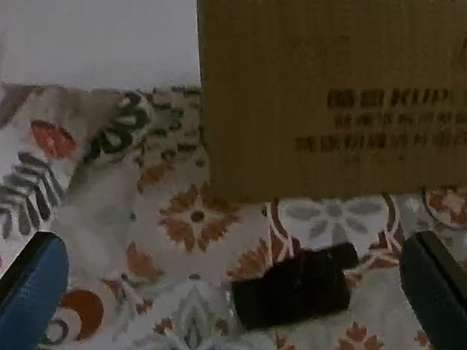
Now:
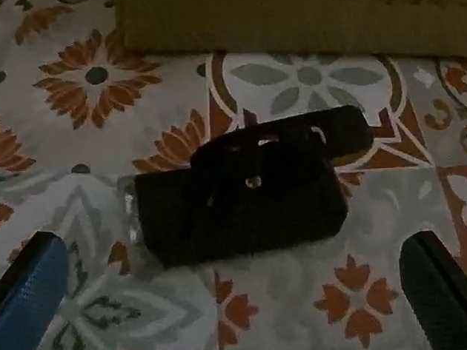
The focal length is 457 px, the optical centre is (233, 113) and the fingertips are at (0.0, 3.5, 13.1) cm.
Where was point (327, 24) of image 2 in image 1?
[344, 179]
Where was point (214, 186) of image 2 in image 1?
[275, 287]
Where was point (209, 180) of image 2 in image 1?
[272, 284]
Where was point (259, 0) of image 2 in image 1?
[299, 170]
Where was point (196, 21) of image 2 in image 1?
[261, 186]
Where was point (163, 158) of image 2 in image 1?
[245, 270]
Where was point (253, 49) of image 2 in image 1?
[298, 195]
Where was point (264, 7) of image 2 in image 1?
[303, 174]
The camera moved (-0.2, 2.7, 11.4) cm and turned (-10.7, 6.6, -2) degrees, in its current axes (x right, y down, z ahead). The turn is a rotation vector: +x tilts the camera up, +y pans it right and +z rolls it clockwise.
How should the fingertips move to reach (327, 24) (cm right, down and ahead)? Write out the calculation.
Same point in image 1: (344, 179)
Lens distortion: too large to triangulate
Depth by eye ~ 18.7 cm
Right of the camera = (x - centre x) * depth / focal length = (327 - 233) * 18.7 / 457 = 3.8 cm
Down from the camera = (y - centre y) * depth / focal length = (24 - 113) * 18.7 / 457 = -3.6 cm
From the fingertips = (right, down, depth) - fingertips = (3.8, -3.6, 18.7) - (0.0, 3.5, 13.1) = (3.8, -7.1, 5.6) cm
Is that point where the fingertips would close? no
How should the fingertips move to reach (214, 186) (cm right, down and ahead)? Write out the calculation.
Same point in image 1: (275, 287)
Lens distortion: too large to triangulate
Depth by eye ~ 12.9 cm
Right of the camera = (x - centre x) * depth / focal length = (214 - 233) * 12.9 / 457 = -0.5 cm
Down from the camera = (y - centre y) * depth / focal length = (186 - 113) * 12.9 / 457 = 2.1 cm
From the fingertips = (right, down, depth) - fingertips = (-0.5, 2.1, 12.9) - (0.0, 3.5, 13.1) = (-0.5, -1.4, -0.2) cm
Is that point where the fingertips would close? maybe
